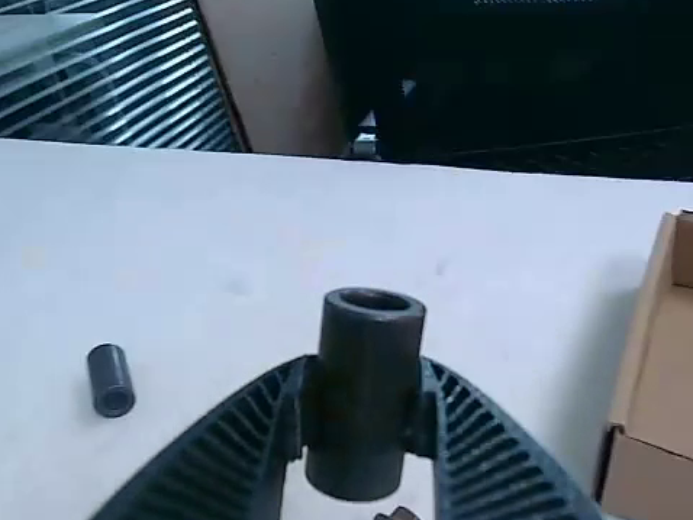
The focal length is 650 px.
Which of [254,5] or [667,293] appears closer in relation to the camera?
[667,293]

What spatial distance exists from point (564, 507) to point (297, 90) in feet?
4.428

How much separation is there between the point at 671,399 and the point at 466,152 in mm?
523

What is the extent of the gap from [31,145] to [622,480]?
56.5cm

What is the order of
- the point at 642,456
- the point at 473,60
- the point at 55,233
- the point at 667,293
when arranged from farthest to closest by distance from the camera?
the point at 473,60, the point at 55,233, the point at 667,293, the point at 642,456

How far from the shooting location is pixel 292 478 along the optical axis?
0.860ft

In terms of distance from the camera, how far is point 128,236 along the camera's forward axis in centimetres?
44.3

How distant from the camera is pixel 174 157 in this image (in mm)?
553

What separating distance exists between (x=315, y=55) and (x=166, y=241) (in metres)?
1.028

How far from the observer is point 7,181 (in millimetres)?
539

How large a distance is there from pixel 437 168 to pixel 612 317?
199mm

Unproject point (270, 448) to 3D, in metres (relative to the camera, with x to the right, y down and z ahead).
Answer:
(-0.012, 0.029, 0.102)

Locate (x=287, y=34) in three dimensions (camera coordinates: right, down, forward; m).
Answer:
(-0.115, -0.447, 1.311)

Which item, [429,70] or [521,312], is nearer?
[521,312]

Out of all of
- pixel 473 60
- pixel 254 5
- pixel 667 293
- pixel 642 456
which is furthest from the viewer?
pixel 254 5

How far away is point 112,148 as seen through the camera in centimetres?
57.8

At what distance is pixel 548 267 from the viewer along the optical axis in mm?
361

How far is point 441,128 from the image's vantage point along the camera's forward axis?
2.459 feet

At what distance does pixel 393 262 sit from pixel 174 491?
11.71 inches

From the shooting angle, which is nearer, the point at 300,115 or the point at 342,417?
the point at 342,417

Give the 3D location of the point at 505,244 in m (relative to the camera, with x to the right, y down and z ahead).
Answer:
(0.095, -0.010, 0.387)

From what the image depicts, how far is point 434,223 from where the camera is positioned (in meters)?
0.416

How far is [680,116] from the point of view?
2.221ft
